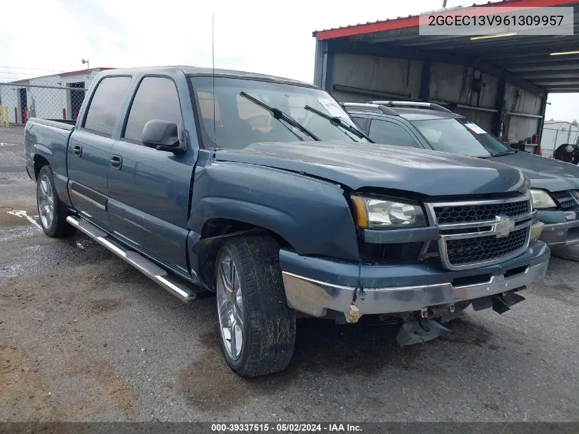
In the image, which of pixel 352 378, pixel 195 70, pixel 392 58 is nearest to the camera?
pixel 352 378

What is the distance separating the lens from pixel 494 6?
891cm

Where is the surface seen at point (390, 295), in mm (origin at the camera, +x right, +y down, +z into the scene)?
(474, 370, 2203)

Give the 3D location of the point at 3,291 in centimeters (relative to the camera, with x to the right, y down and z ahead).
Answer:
(-241, 62, 397)

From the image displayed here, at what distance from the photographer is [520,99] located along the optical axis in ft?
64.2

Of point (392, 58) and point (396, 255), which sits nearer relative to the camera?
point (396, 255)

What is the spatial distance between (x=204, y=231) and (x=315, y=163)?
90 cm

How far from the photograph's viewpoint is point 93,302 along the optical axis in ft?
12.6

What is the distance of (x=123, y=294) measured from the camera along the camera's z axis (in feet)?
13.2

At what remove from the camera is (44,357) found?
116 inches

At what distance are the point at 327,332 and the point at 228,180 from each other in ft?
4.57

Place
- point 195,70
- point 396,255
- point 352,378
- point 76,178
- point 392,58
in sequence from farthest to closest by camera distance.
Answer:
point 392,58, point 76,178, point 195,70, point 352,378, point 396,255

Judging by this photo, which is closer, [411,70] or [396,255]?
[396,255]

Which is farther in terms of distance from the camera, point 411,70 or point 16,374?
point 411,70

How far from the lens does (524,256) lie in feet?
9.10

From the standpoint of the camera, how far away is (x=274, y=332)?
102 inches

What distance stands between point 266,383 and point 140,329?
1.16 m

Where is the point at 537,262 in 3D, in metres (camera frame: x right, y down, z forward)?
(1.49, 0.28, 2.83)

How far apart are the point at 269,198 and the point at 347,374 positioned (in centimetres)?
123

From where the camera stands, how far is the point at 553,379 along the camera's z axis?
9.67ft

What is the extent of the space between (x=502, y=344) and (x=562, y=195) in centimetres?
246

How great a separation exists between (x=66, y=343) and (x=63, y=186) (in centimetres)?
225

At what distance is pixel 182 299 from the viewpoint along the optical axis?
3042mm
